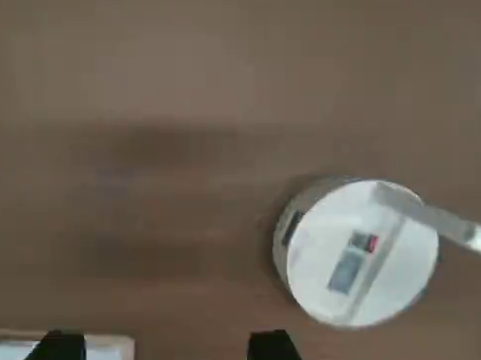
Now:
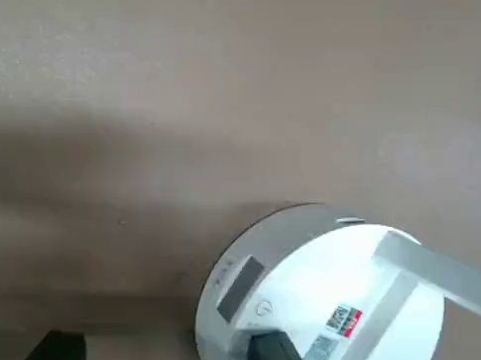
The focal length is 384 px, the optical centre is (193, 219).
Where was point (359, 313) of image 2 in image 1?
[376, 236]
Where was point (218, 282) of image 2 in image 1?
[282, 224]
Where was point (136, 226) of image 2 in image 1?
[230, 200]
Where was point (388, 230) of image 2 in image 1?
[379, 183]
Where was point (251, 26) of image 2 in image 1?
[280, 77]
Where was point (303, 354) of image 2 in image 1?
[337, 263]
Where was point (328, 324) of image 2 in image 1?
[354, 244]
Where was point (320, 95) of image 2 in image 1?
[332, 105]
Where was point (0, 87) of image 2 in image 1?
[155, 140]
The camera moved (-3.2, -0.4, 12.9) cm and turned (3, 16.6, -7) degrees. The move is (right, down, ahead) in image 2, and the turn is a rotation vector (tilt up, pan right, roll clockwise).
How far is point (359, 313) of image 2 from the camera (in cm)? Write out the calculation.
Match in image 1: (376, 236)
Lens distortion: small
Without the rotation = (376, 236) rotated by (-3, -16.6, 7) degrees = (250, 268)
Disparity in x = 250 - 359 = -109 px
Pixels from centre = 250 - 193 = 57 px
Depth = (focal length * move right - pixels from centre * move ahead) / disparity = (384 * (-3.2) - 57 * 12.9) / (-109) = (-1228.8 - 735.3) / (-109) = -1964.1 / (-109) = 18.0 cm
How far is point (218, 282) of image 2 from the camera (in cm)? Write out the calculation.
Match in image 1: (282, 224)
Lens distortion: small
Without the rotation = (282, 224) rotated by (-3, -16.6, 7) degrees = (167, 248)
Disparity in x = 167 - 218 = -51 px
Pixels from centre = 167 - 193 = -26 px
Depth = (focal length * move right - pixels from centre * move ahead) / disparity = (384 * (-3.2) - (-26) * 12.9) / (-51) = (-1228.8 - (-335.4)) / (-51) = -893.4 / (-51) = 17.5 cm
